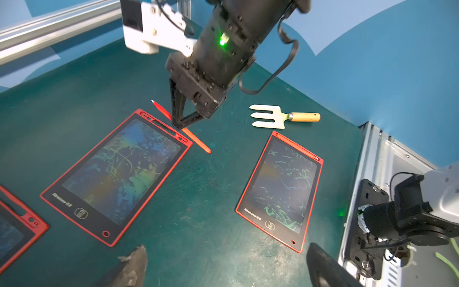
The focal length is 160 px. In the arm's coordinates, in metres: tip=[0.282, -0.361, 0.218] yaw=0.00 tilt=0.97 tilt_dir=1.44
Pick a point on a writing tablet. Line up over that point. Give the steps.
Writing tablet: at (117, 174)
Spot straight below the gripper: (203, 248)
Error right in the image ≈ -0.162 m
Error up in the image ≈ 0.111 m
Image right, in the arm's axes = (cos(yaw), sin(yaw)) = (cos(0.00), sin(0.00)) = (1.000, 0.000)
Image up, in the arm's axes = (-sin(yaw), cos(yaw)) = (0.000, 1.000)
Move = error right × image right + error up × image up = -0.162 × (1.000, 0.000) + 0.111 × (0.000, 1.000) = (-0.162, 0.111) m
Target = tip + move = (0.282, -0.361) + (-0.162, 0.111) = (0.120, -0.250) m
Length of the move = √((-0.162)² + 0.111²) = 0.196 m
Lined up already (within 0.02 m)? 0.196 ≥ 0.02, so no
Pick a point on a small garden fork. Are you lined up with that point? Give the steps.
Small garden fork: at (273, 117)
Spot straight below the gripper: (203, 248)
Error right in the image ≈ 0.164 m
Error up in the image ≈ 0.284 m
Image right, in the arm's axes = (cos(yaw), sin(yaw)) = (cos(0.00), sin(0.00)) = (1.000, 0.000)
Image up, in the arm's axes = (-sin(yaw), cos(yaw)) = (0.000, 1.000)
Move = error right × image right + error up × image up = 0.164 × (1.000, 0.000) + 0.284 × (0.000, 1.000) = (0.164, 0.284) m
Target = tip + move = (0.282, -0.361) + (0.164, 0.284) = (0.446, -0.077) m
Length of the move = √(0.164² + 0.284²) = 0.328 m
Lined up (within 0.02 m)? 0.328 ≥ 0.02, so no
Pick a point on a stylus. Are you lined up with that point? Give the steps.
Stylus: at (196, 140)
Spot straight below the gripper: (203, 248)
Error right in the image ≈ -0.028 m
Error up in the image ≈ 0.194 m
Image right, in the arm's axes = (cos(yaw), sin(yaw)) = (cos(0.00), sin(0.00)) = (1.000, 0.000)
Image up, in the arm's axes = (-sin(yaw), cos(yaw)) = (0.000, 1.000)
Move = error right × image right + error up × image up = -0.028 × (1.000, 0.000) + 0.194 × (0.000, 1.000) = (-0.028, 0.194) m
Target = tip + move = (0.282, -0.361) + (-0.028, 0.194) = (0.254, -0.167) m
Length of the move = √((-0.028)² + 0.194²) = 0.196 m
Lined up (within 0.02 m)? 0.196 ≥ 0.02, so no
